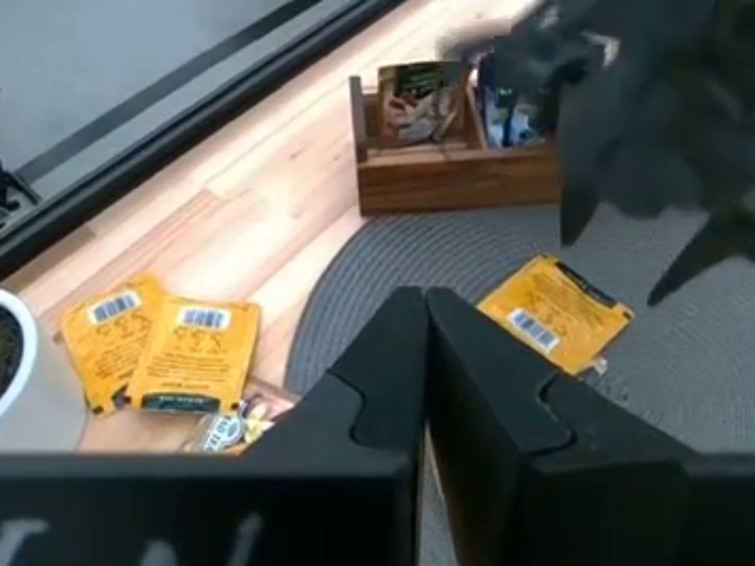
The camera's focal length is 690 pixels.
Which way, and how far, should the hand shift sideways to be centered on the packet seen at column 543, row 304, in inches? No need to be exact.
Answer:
4 in right
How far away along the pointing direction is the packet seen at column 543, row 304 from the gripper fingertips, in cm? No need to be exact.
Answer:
26 cm
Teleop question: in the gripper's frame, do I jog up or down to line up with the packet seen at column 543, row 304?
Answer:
down
